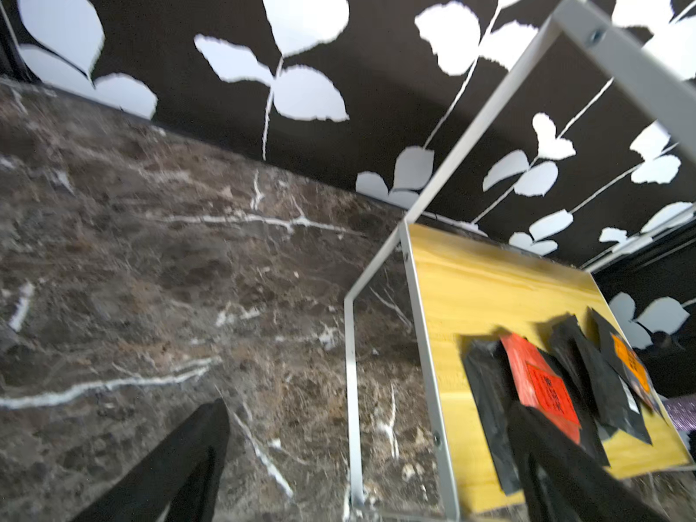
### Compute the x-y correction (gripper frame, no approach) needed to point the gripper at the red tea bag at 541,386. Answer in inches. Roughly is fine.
Move 5 in right and 4 in down.

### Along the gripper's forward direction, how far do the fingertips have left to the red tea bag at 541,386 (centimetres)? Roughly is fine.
It's 9 cm.

